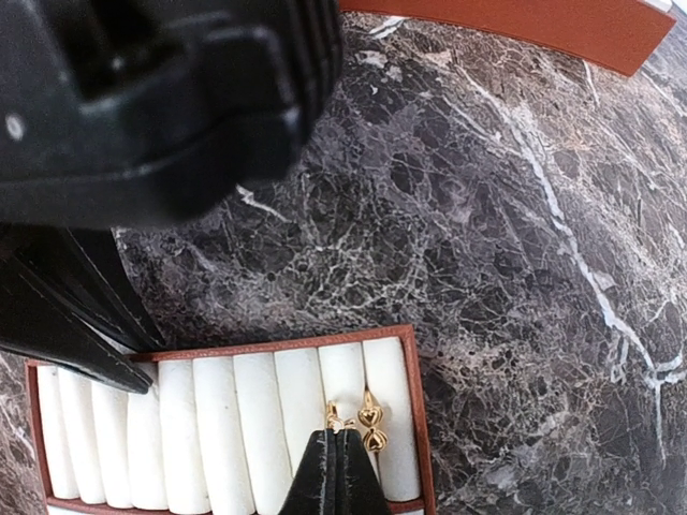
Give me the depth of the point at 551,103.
The depth is 16.1cm.
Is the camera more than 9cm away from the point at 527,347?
Yes
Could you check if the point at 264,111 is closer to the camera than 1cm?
No
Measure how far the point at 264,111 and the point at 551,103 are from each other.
About 19.6cm apart.
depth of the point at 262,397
Maybe 10.9cm.
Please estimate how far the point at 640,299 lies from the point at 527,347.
They're about 7.0cm apart.
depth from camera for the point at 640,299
Approximately 13.2cm.
